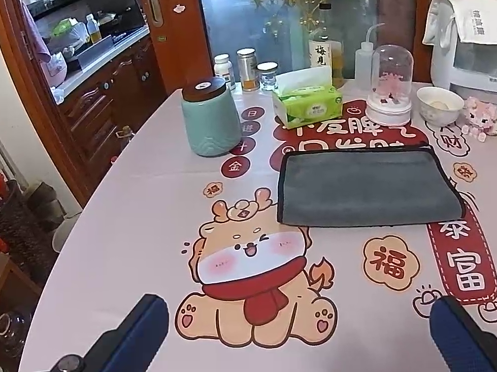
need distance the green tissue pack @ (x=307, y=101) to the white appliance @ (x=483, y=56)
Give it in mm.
I'd say 461 mm.
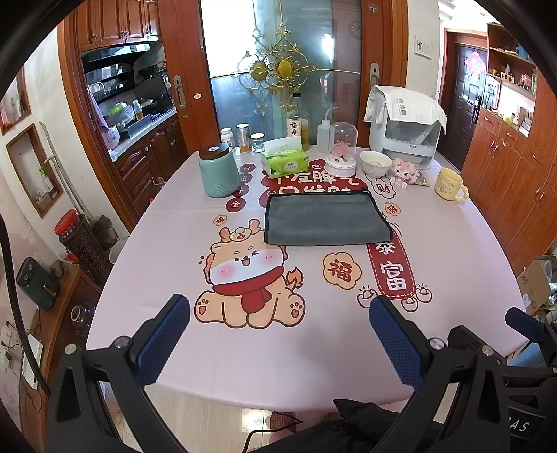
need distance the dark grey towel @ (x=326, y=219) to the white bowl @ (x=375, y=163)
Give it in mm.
I'd say 321 mm.
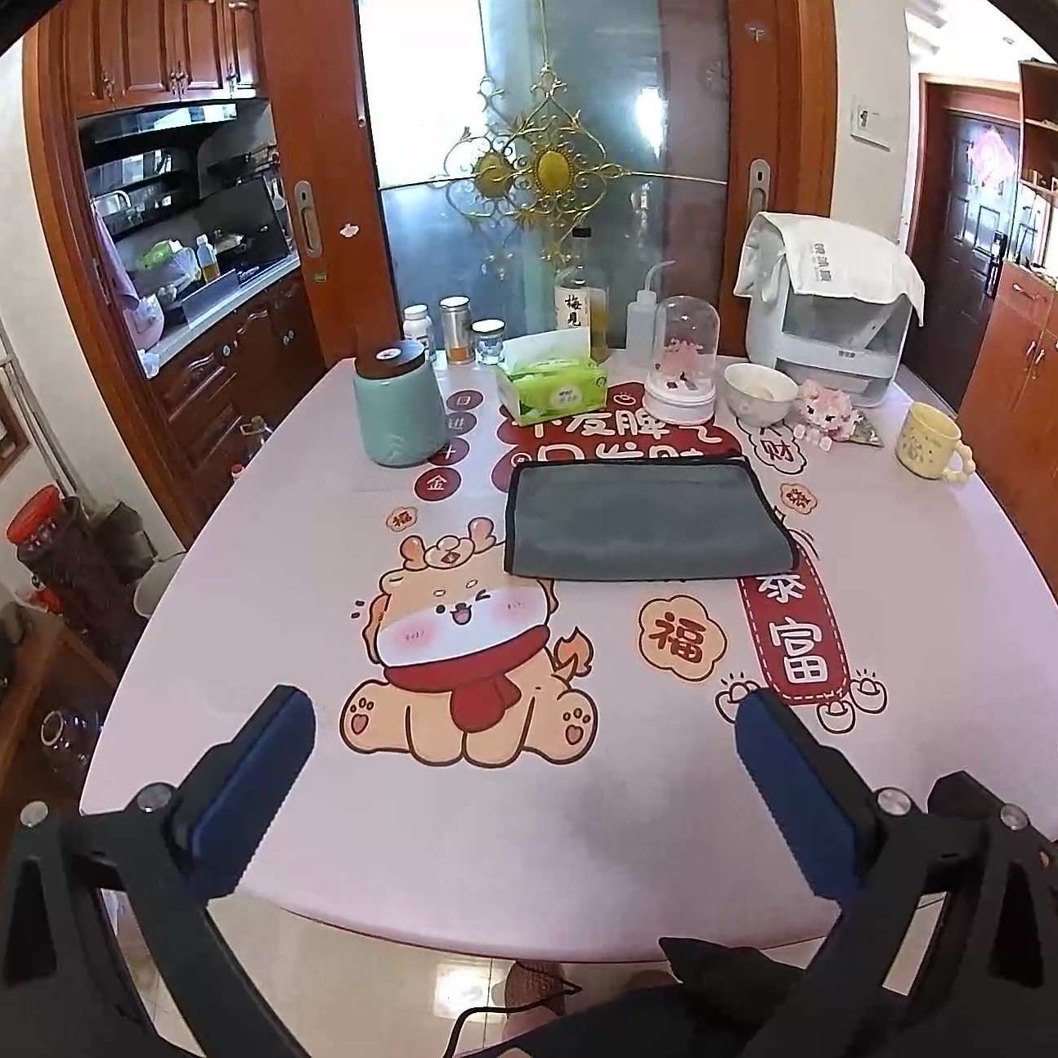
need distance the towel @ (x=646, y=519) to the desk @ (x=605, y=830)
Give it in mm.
I'd say 315 mm.
